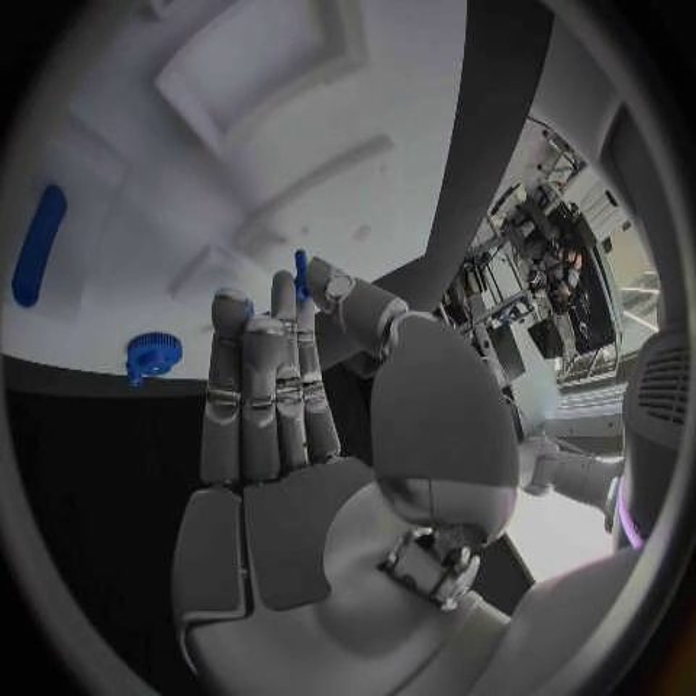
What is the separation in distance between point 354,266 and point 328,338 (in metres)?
0.215

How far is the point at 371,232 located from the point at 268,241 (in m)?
0.087

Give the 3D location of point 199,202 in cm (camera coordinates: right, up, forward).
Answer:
(-7.7, 6.3, 7.7)

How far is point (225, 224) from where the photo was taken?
0.098 m

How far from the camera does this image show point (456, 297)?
3.920 feet

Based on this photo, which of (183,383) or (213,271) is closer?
(213,271)

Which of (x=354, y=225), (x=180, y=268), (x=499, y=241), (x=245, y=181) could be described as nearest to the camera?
(x=245, y=181)

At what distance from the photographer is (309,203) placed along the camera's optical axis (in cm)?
10.8

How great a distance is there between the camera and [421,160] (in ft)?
0.352

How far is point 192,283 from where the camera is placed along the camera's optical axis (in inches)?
4.69

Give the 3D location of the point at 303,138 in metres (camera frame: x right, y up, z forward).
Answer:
(-0.019, 0.084, 0.076)

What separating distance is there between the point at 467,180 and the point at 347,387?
279.4 centimetres

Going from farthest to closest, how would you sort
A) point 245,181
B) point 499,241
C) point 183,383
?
point 499,241
point 183,383
point 245,181

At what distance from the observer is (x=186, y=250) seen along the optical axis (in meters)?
0.095

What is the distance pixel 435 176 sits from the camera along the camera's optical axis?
4.85 inches

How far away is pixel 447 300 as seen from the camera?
125.8cm

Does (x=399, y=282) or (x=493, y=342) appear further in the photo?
(x=493, y=342)

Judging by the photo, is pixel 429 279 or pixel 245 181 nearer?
pixel 245 181

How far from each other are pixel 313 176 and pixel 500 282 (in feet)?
10.689

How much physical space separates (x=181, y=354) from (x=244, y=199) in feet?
0.527

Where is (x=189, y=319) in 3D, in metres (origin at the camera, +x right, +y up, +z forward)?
(-0.144, 0.021, 0.150)

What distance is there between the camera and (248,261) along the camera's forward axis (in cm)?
13.0

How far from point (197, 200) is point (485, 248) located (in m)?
1.444
